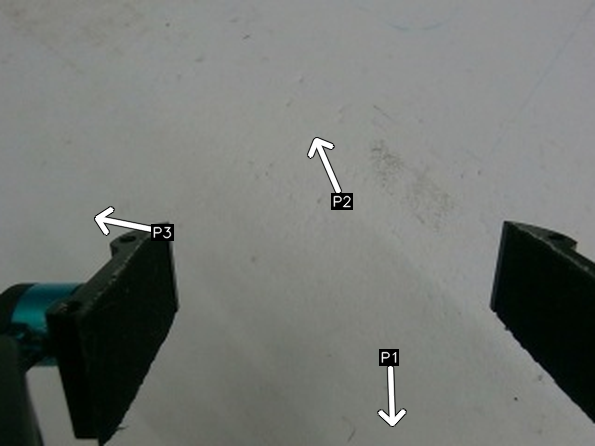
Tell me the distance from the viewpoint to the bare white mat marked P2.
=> approx. 20.8 cm
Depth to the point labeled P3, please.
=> approx. 17.1 cm
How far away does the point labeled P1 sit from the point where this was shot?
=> approx. 15.4 cm
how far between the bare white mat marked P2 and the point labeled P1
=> approx. 13.3 cm
